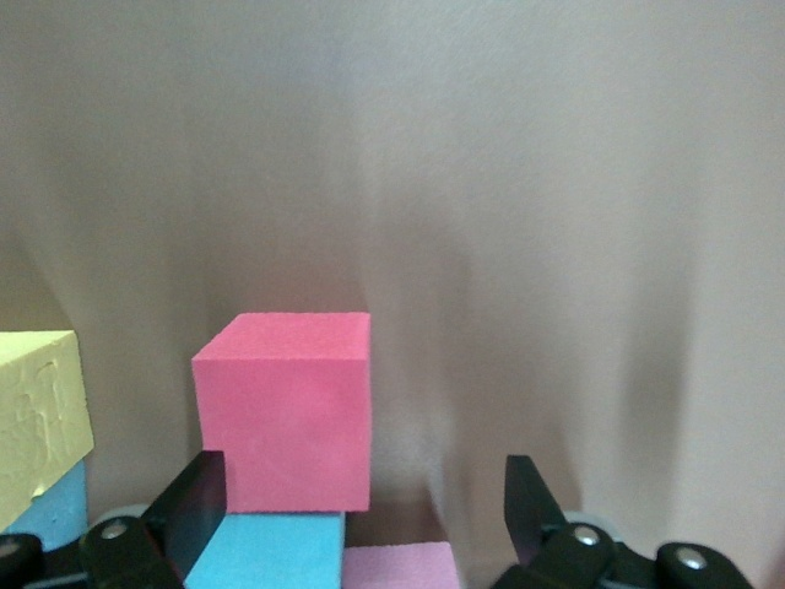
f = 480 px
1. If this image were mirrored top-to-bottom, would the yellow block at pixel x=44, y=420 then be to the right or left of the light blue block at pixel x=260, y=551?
left
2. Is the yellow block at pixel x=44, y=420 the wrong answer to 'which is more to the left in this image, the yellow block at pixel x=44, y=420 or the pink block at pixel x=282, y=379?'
no
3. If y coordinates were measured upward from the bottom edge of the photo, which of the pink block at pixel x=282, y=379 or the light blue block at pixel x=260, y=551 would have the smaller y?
the light blue block
